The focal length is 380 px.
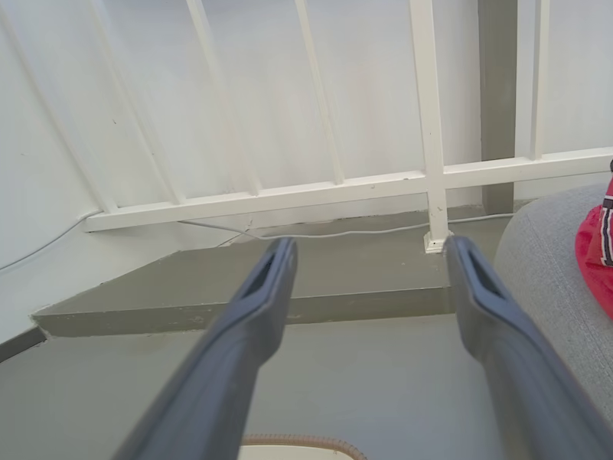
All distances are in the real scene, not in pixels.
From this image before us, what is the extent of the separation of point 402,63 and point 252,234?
63.5cm

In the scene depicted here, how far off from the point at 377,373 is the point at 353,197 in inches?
14.10

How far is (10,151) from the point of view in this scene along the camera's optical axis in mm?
888

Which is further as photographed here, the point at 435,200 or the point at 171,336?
the point at 171,336

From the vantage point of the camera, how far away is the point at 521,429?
0.060 metres

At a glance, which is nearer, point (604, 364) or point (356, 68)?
point (604, 364)

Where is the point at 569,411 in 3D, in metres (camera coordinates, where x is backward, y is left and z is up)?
(-0.056, -0.043, -0.030)

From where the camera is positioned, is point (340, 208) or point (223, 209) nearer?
point (223, 209)

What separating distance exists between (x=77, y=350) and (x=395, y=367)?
77.0 cm

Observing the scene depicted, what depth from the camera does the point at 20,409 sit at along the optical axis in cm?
85.1

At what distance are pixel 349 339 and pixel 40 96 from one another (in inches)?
33.36

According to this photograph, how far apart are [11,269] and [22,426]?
1.195ft

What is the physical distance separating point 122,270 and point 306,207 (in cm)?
53.4

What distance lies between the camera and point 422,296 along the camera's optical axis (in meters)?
0.742

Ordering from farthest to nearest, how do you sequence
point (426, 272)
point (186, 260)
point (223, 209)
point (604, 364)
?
point (186, 260) > point (223, 209) > point (426, 272) > point (604, 364)

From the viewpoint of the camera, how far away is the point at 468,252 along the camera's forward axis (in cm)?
9.5

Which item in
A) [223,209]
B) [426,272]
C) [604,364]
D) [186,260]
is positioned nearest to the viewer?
[604,364]

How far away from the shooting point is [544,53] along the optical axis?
1.952ft

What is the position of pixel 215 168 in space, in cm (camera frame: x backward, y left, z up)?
(-114.7, 26.5, 18.4)

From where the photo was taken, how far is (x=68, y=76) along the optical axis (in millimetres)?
894

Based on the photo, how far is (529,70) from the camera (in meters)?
0.779

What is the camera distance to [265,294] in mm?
91

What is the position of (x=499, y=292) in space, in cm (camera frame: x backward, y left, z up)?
(-8.2, -4.5, -1.5)
